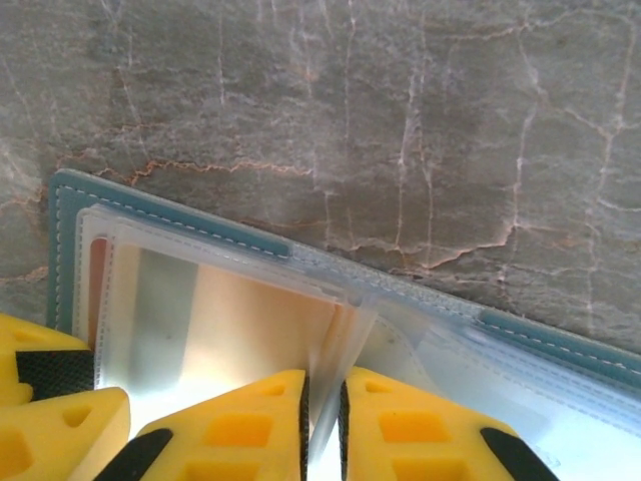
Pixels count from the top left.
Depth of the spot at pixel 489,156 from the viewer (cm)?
Roughly 7.3 centimeters

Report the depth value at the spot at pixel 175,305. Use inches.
Roughly 3.6 inches

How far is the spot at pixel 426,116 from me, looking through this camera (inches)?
Roughly 2.9 inches

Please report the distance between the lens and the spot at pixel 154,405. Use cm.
Roughly 10.2 centimeters

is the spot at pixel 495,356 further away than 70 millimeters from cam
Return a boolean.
True

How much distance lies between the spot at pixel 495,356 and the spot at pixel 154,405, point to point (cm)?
Roughly 8.5 centimeters

